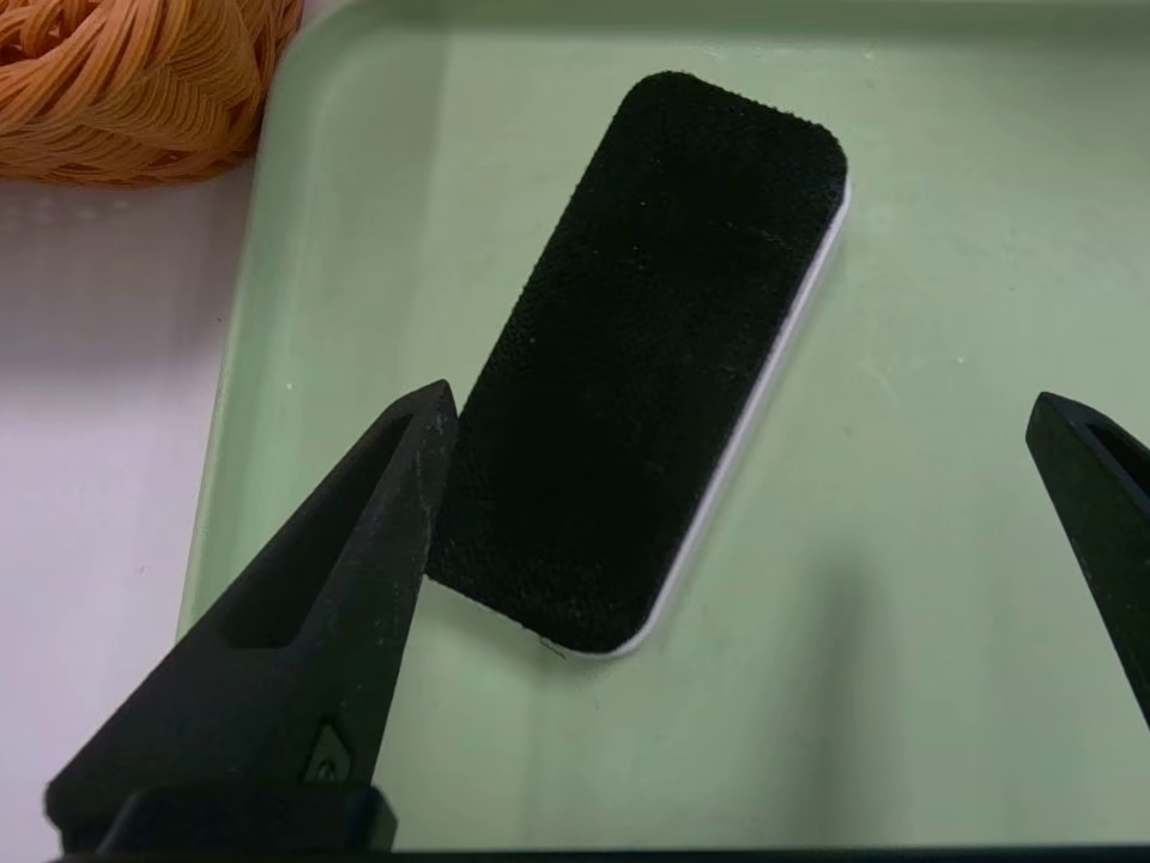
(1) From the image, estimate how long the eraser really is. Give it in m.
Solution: Roughly 0.127 metres.
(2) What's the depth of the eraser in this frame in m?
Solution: Roughly 0.168 metres.
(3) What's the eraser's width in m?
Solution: Roughly 0.058 metres.
